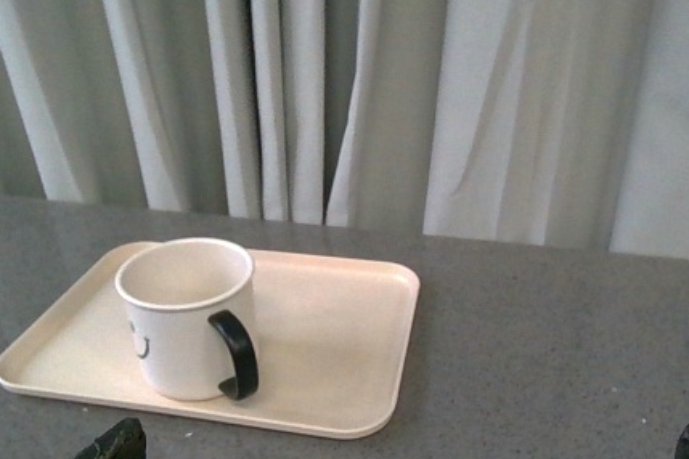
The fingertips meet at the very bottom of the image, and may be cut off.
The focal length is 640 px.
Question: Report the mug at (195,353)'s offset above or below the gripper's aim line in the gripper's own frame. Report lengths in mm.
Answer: Down: 177 millimetres.

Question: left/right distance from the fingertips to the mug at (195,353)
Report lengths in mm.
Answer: Left: 118 millimetres.

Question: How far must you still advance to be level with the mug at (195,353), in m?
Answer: 0.275 metres.

